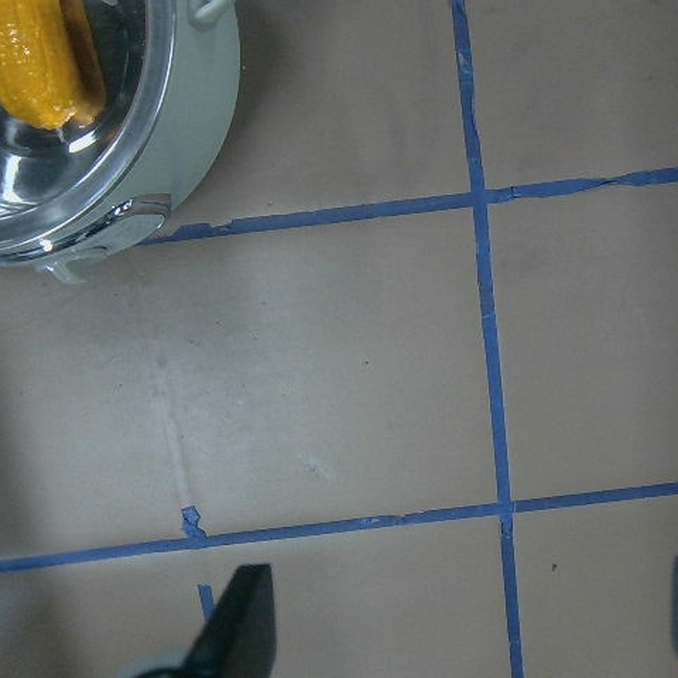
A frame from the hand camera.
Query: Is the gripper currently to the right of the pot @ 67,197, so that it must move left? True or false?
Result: true
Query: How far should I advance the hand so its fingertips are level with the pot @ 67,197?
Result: about 171mm
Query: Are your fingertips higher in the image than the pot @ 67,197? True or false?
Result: false
